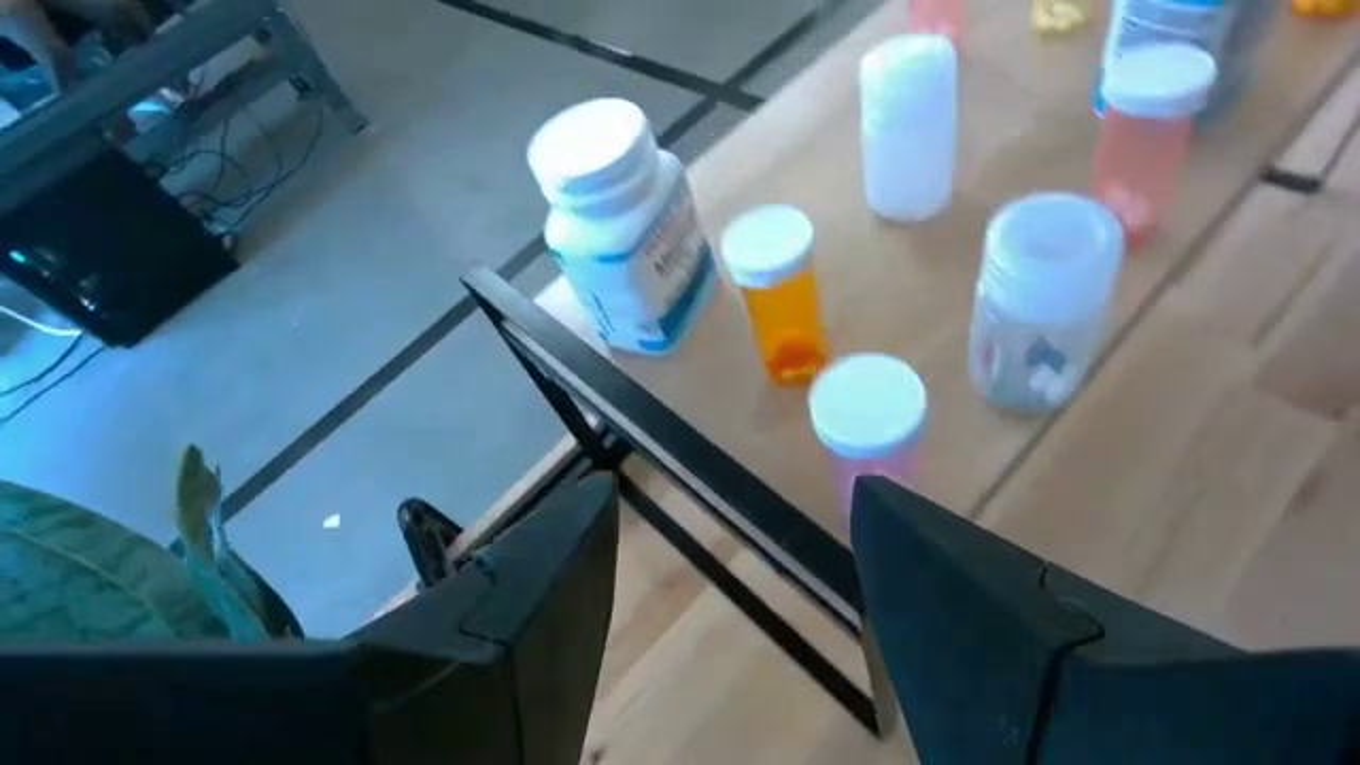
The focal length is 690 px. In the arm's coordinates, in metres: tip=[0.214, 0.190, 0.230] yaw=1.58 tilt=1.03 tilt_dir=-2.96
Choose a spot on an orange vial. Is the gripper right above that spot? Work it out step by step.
Orange vial: at (780, 287)
Going straight down, the gripper lands at: (867, 764)
Gap right in the picture ≈ 0.005 m (measured in the arm's xy plane; from this camera angle, the point appears left of the landing spot)
Gap up in the picture ≈ 0.094 m
Picture right, in the arm's axes = (cos(yaw), sin(yaw)) = (cos(1.58), sin(1.58)) = (-0.009, 1.000)
Picture up, in the arm's axes = (-sin(yaw), cos(yaw)) = (-1.000, -0.009)
Move = gap right · picture right + gap up · picture up = 0.005 · (-0.009, 1.000) + 0.094 · (-1.000, -0.009) = (-0.094, 0.004) m
Goal = tip + move = (0.214, 0.190) + (-0.094, 0.004) = (0.120, 0.194) m
Length of the move = √((-0.094)² + 0.004²) = 0.094 m
Lined up (within 0.02 m)? 0.094 ≥ 0.02, so no
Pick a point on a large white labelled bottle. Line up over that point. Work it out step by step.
Large white labelled bottle: at (619, 222)
Going straight down, the gripper lands at: (867, 764)
Gap right in the picture ≈ -0.041 m
Gap up in the picture ≈ 0.122 m
Picture right, in the arm's axes = (cos(yaw), sin(yaw)) = (cos(1.58), sin(1.58)) = (-0.009, 1.000)
Picture up, in the arm's axes = (-sin(yaw), cos(yaw)) = (-1.000, -0.009)
Move = gap right · picture right + gap up · picture up = -0.041 · (-0.009, 1.000) + 0.122 · (-1.000, -0.009) = (-0.122, -0.042) m
Goal = tip + move = (0.214, 0.190) + (-0.122, -0.042) = (0.092, 0.148) m
Length of the move = √((-0.122)² + (-0.042)²) = 0.129 m
Lined up to begin with (within 0.02 m)? 0.129 ≥ 0.02, so no
